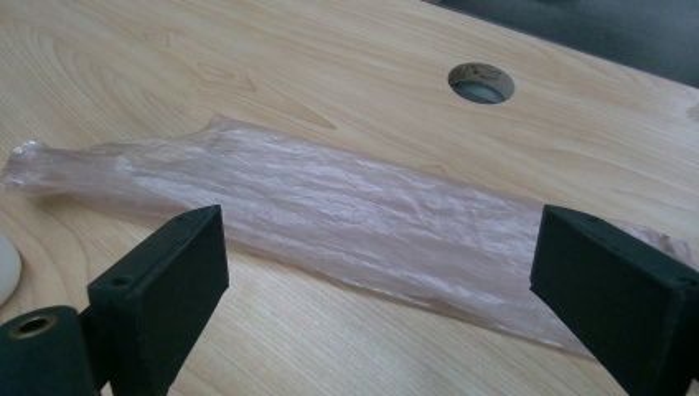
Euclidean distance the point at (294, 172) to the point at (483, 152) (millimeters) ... 121
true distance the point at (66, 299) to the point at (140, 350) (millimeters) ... 152
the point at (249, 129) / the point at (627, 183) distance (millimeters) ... 240
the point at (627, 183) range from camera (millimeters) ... 215
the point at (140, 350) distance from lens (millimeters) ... 62
